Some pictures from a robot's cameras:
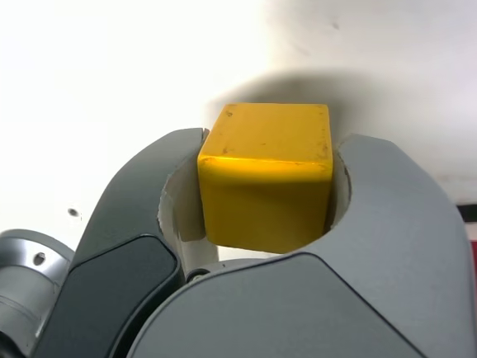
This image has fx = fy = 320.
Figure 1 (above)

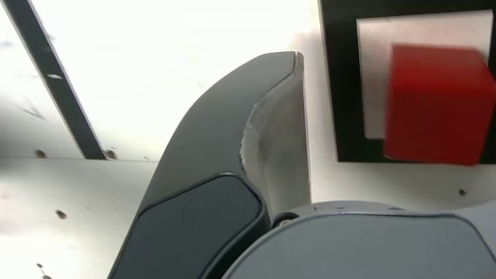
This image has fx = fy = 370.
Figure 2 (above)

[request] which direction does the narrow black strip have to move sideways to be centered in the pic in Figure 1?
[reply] Left.
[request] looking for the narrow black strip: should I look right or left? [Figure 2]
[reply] Left.
